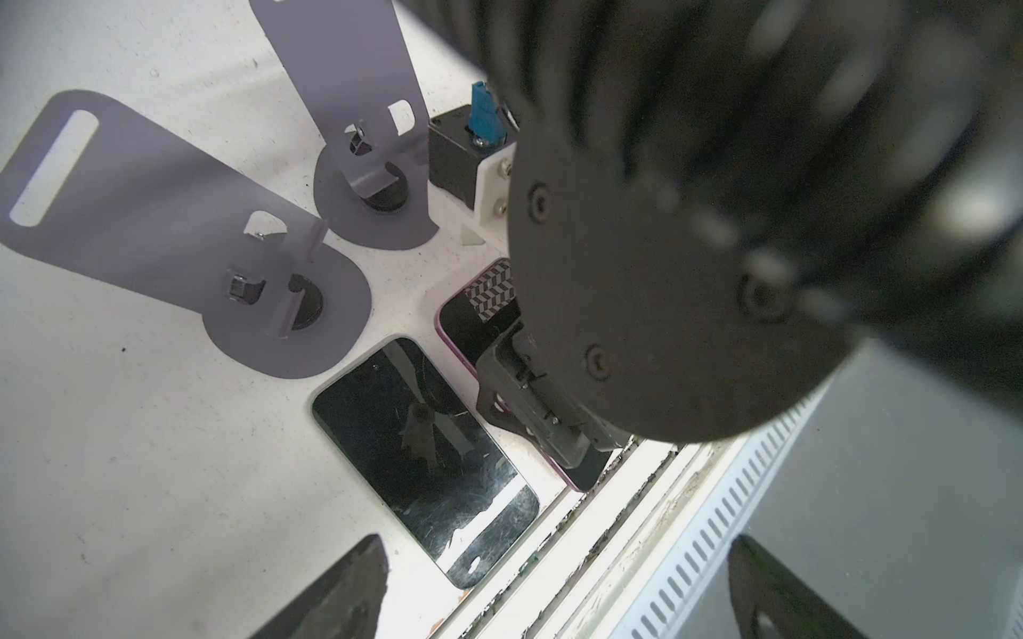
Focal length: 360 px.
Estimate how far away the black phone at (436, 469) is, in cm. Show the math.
Physical span ≈ 14.8 cm
Edge pixels: (355, 368), (504, 552)
Span in the image = √((504 − 355)² + (552 − 368)²) = 237 px
Distance = focal length × physical span ÷ span in the image = 360 × 14.8 ÷ 237 = 22.5 cm
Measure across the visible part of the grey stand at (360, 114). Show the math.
Physical span ≈ 5.7 cm
Edge pixels: (318, 128), (421, 94)
Span in the image = √((421 − 318)² + (128 − 94)²) = 108 px
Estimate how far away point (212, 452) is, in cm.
19.9
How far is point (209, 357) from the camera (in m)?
0.20
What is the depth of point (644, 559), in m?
0.27
